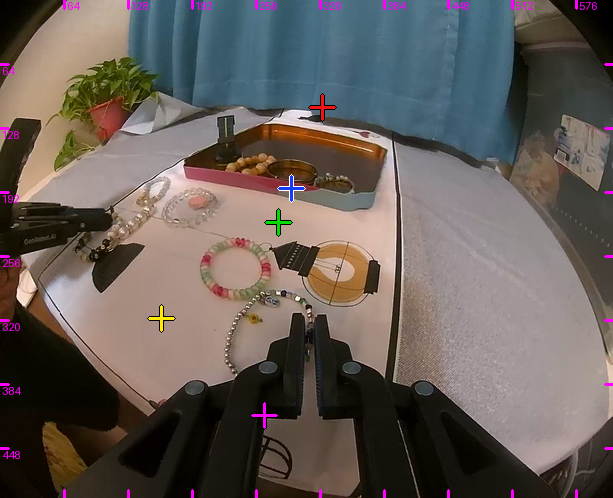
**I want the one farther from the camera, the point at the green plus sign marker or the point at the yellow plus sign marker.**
the point at the green plus sign marker

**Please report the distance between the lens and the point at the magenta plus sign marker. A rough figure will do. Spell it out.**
six centimetres

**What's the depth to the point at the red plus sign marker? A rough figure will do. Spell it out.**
fifty-one centimetres

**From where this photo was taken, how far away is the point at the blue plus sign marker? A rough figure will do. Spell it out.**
twenty-three centimetres

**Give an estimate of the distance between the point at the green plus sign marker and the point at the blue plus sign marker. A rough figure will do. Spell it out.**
five centimetres

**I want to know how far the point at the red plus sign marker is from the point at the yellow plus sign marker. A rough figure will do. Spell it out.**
fifty-eight centimetres

